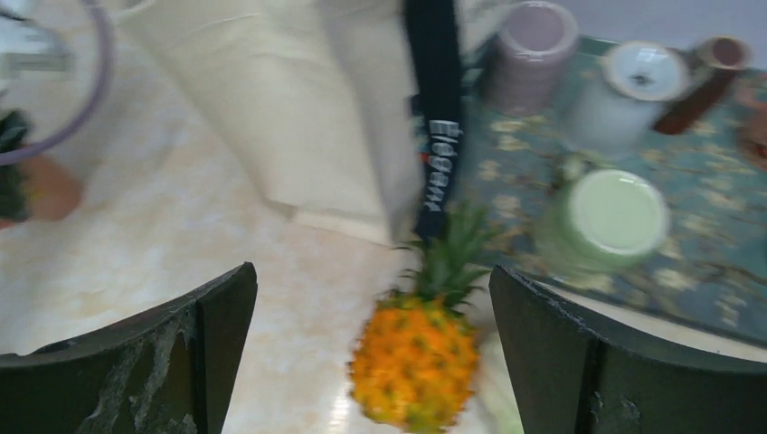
**Is the gripper going to be short of the mug near (600, 230) even after moving 6.2 cm in the direction it points?**
Yes.

**Estimate the left/right move needed to align the gripper with the mug near (600, 230). Tell me briefly.**
17.5 cm right, roughly.

**Relative to the fingertips, is the patterned tray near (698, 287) or the pineapple nearer? Answer in a sentence.**
That would be the pineapple.

